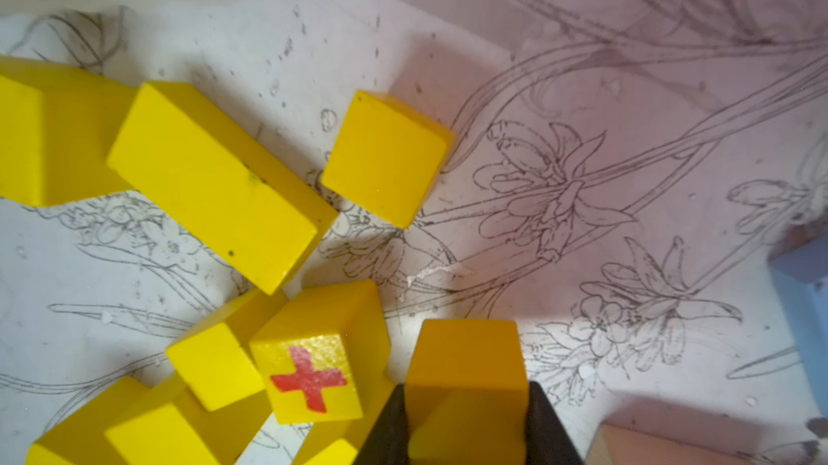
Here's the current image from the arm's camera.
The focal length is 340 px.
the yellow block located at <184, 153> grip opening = 3 cm
